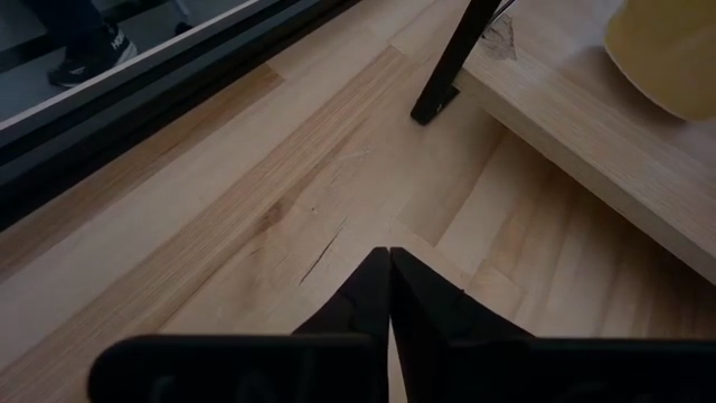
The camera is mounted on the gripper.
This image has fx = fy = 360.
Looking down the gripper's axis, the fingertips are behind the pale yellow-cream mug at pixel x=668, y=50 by 9 centimeters.
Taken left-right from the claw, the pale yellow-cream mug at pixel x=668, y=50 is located 13 centimeters to the right.
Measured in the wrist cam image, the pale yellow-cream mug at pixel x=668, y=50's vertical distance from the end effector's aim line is 7 centimeters up.
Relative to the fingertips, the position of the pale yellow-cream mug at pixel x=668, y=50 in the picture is higher.
